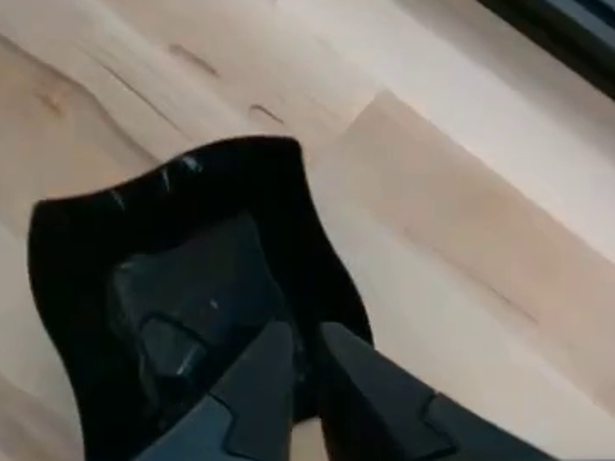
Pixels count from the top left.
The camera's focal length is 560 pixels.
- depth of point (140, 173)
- Around 201 mm.
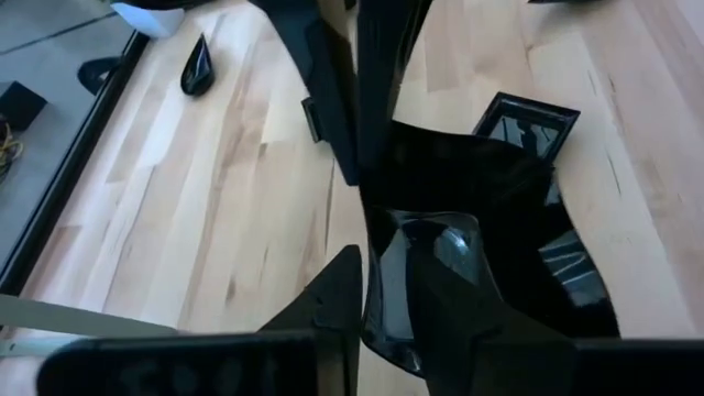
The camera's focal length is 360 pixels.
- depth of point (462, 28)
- Around 354 mm.
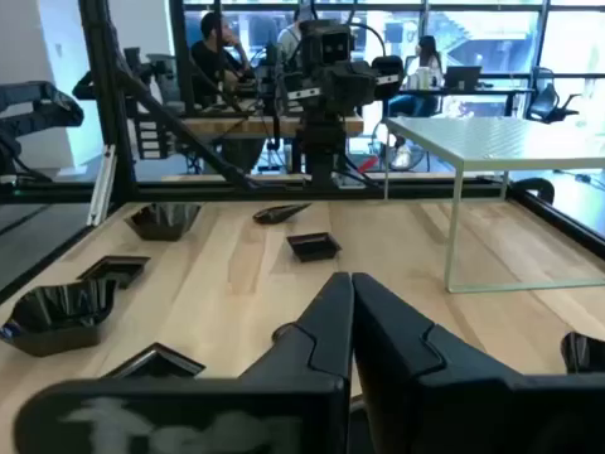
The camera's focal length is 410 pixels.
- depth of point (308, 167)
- Around 759 mm.
